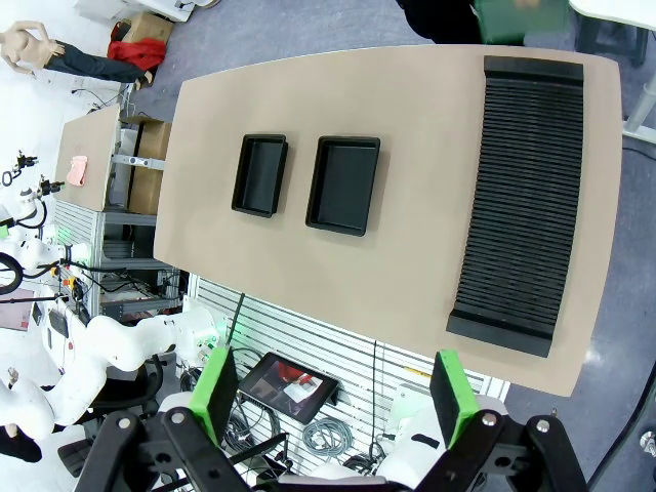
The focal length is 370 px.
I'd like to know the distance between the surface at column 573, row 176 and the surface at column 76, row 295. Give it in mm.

2333

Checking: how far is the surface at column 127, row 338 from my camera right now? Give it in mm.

843

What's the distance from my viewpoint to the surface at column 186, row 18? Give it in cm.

246

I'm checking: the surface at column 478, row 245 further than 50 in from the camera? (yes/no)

No.

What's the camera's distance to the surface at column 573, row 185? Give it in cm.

48

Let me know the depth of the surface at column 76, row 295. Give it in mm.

1816

